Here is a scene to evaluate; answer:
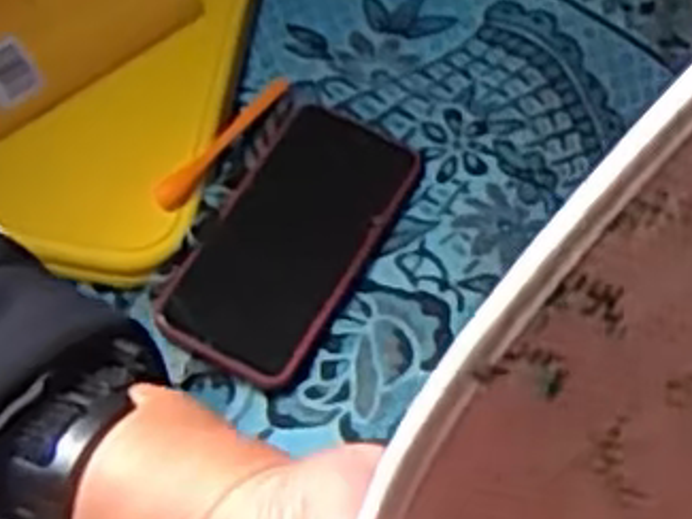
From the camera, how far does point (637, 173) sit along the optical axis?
19.1 cm

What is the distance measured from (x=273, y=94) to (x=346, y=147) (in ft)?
0.18

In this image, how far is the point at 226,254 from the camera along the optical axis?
2.375 feet

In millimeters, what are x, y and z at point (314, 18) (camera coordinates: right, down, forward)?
(-19, -143, 815)

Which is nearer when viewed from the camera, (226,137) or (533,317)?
(533,317)

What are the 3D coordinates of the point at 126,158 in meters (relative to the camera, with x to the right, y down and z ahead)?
(-0.117, -0.054, 0.731)

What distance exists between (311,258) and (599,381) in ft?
1.68

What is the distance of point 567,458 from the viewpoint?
8.52 inches

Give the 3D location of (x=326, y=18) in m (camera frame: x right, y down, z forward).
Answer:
(-0.011, -0.143, 0.815)

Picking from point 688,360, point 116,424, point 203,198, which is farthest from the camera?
point 203,198

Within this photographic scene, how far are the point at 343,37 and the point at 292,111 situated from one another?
0.204ft

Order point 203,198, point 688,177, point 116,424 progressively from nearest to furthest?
1. point 688,177
2. point 116,424
3. point 203,198

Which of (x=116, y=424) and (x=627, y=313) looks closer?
(x=627, y=313)

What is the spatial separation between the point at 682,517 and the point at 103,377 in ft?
0.52

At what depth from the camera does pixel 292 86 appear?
786mm

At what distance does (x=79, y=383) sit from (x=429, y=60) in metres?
0.49

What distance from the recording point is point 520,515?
22.0cm

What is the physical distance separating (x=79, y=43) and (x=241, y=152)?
0.11 m

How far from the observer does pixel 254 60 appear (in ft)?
2.63

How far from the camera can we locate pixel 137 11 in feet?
2.54

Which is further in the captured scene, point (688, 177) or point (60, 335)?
point (60, 335)

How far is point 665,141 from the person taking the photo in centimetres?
19.0

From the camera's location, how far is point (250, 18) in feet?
2.68
